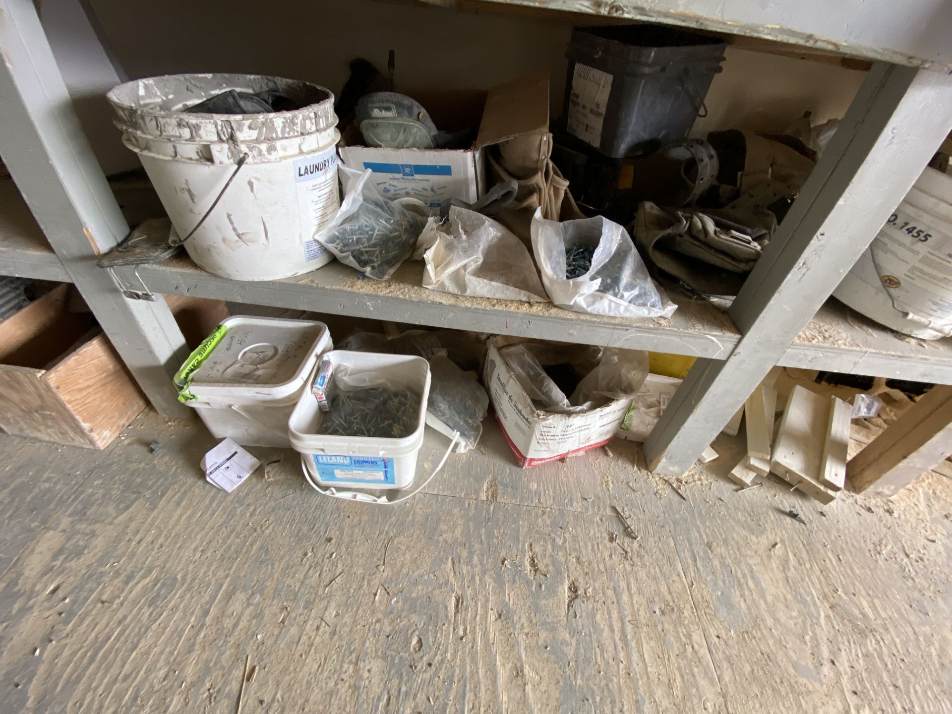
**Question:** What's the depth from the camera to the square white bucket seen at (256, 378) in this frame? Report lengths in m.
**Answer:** Approximately 0.811 m.

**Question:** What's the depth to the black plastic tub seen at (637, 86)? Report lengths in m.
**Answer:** Close to 0.759 m.

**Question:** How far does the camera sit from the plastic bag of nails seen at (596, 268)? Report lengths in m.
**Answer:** The plastic bag of nails seen at (596, 268) sits about 0.701 m away.

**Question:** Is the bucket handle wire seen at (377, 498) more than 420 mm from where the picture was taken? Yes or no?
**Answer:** yes

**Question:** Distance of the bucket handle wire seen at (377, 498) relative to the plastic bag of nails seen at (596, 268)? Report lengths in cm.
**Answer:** The distance is about 48.1 cm.

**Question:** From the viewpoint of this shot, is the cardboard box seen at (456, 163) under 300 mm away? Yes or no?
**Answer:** no

